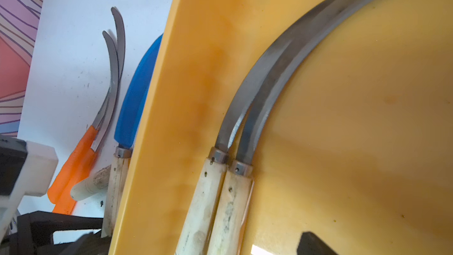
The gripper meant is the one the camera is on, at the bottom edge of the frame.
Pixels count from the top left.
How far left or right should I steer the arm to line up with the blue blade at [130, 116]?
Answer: left: 8.0 cm
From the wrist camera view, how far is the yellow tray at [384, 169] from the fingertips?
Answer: about 11.1 cm
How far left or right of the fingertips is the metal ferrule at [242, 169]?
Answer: right: 2.8 cm
